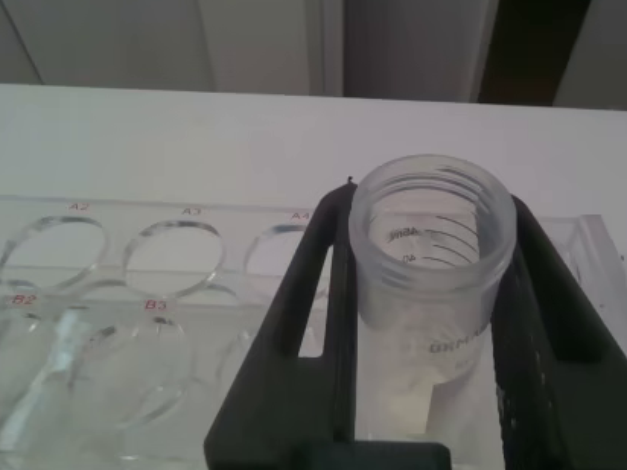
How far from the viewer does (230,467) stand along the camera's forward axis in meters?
0.066

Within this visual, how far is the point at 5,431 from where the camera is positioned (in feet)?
0.613

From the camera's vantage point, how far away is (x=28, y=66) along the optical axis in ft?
3.730

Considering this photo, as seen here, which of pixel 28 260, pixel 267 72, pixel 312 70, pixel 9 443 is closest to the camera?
pixel 9 443

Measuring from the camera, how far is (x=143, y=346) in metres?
0.203

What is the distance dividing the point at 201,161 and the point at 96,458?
0.511 ft

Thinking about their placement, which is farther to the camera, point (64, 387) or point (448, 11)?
point (448, 11)

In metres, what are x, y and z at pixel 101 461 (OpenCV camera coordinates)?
(-0.071, 0.077, 0.178)

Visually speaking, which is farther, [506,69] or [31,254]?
[506,69]

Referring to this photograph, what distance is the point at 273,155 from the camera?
0.930 ft

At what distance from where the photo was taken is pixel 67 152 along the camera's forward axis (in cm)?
28.9

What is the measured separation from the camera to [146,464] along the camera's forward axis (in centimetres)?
17.7

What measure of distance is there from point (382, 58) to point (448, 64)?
0.164 m

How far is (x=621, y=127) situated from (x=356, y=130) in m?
0.172

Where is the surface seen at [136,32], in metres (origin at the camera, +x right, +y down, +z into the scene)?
(-0.373, -0.432, 1.096)

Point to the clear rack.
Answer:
[95, 312]

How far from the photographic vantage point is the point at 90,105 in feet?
1.037

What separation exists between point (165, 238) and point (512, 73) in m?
1.668
